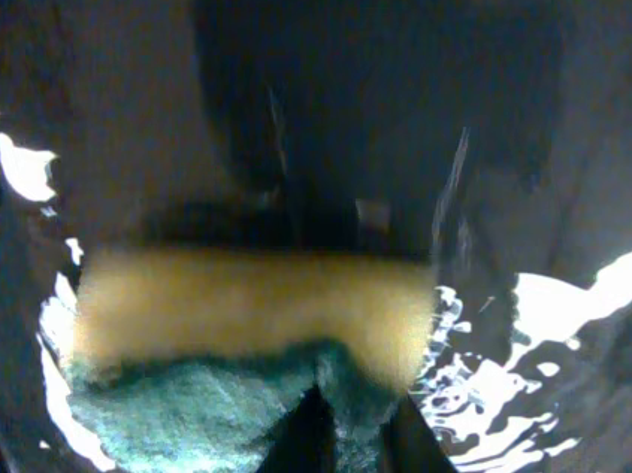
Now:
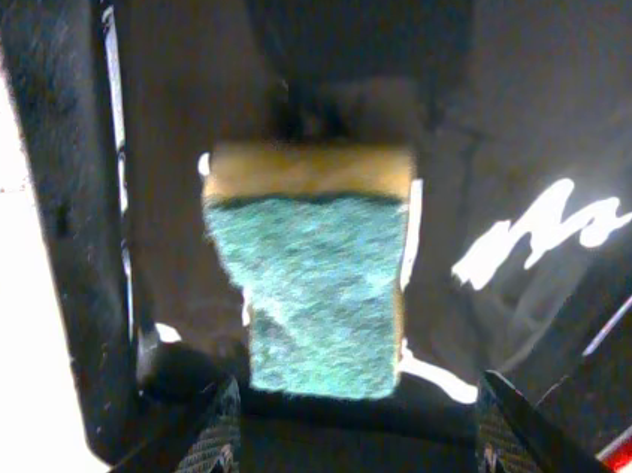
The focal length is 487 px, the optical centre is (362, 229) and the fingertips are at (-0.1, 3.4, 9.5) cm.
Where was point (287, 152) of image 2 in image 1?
[226, 266]
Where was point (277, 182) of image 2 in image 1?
[195, 327]
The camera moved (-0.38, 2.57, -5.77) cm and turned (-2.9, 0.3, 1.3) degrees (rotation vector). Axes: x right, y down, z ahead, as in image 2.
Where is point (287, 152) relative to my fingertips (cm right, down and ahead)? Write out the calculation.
Match in image 1: (226, 266)
Lens distortion: small
Without the rotation = (226, 266) rotated by (2.9, -0.3, -1.3) degrees = (224, 244)
Disparity in y = 244 − 152 = 92 px
Pixels from centre = 244 − 229 = 15 px
Depth = (focal length × move down − pixels from centre × move ahead) / disparity = (487 × 2.57 − 15 × (-5.77)) / 92 = (1251.59 − (-86.55)) / 92 = 1338.14 / 92 = 14.5 cm
Right of the camera = (x − centre x) × depth / focal length = (287 − 362) × 14.5 / 487 = -2.2 cm
Down from the camera = (y − centre y) × depth / focal length = (152 − 229) × 14.5 / 487 = -2.3 cm
Offset = (right, down, depth) − fingertips = (-2.2, -2.3, 14.5) − (-0.1, 3.4, 9.5) = (-2.1, -5.7, 5.0) cm
Is that point where the fingertips would close? no
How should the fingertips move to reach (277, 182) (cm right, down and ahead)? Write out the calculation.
Match in image 1: (195, 327)
Lens distortion: small
Without the rotation = (195, 327) rotated by (2.9, -0.3, -1.3) degrees = (196, 305)
Disparity in y = 305 − 182 = 123 px
Pixels from centre = 305 − 229 = 76 px
Depth = (focal length × move down − pixels from centre × move ahead) / disparity = (487 × 2.57 − 76 × (-5.77)) / 123 = (1251.59 − (-438.52)) / 123 = 1690.11 / 123 = 13.7 cm
Right of the camera = (x − centre x) × depth / focal length = (277 − 362) × 13.7 / 487 = -2.4 cm
Down from the camera = (y − centre y) × depth / focal length = (182 − 229) × 13.7 / 487 = -1.3 cm
Offset = (right, down, depth) − fingertips = (-2.4, -1.3, 13.7) − (-0.1, 3.4, 9.5) = (-2.3, -4.7, 4.2) cm
Is that point where the fingertips would close? no
